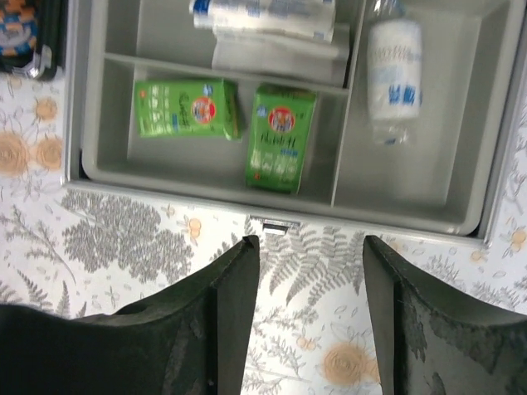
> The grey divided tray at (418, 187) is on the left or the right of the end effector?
right
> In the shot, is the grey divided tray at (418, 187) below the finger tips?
no
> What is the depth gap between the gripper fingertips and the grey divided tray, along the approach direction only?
81 millimetres
